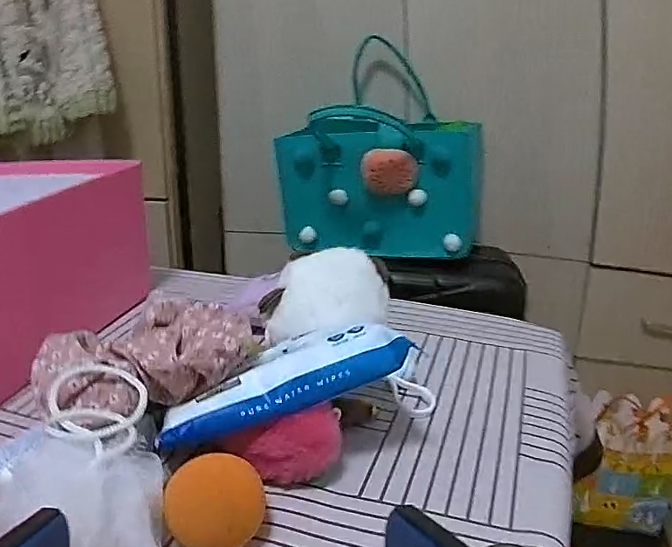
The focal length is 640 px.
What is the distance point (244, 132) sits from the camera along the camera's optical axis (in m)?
1.18

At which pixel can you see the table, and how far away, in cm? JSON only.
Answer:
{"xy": [453, 398], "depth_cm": 37.0}

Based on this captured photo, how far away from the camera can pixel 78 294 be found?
40.7 centimetres

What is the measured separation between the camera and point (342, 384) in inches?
10.92

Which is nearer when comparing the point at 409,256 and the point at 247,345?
the point at 247,345

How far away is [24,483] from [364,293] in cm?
21.5

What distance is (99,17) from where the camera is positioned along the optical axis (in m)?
1.18

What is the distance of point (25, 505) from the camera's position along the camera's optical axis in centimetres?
19.7

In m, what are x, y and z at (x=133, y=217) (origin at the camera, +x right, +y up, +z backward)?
(-0.150, 0.045, -0.473)

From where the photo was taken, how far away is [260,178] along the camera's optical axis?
1.20m

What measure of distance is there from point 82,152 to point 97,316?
0.98 meters

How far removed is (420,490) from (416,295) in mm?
705

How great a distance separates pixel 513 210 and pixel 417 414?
0.86 metres

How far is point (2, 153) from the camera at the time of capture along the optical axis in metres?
1.22

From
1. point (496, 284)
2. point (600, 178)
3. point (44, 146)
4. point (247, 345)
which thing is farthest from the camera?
point (44, 146)

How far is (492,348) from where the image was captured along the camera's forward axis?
43.7cm

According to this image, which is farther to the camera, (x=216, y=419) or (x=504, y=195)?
(x=504, y=195)

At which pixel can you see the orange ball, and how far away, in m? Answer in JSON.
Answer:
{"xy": [215, 505], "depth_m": 0.226}

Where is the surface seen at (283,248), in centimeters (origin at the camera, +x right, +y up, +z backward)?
(-9.9, 4.7, -123.8)
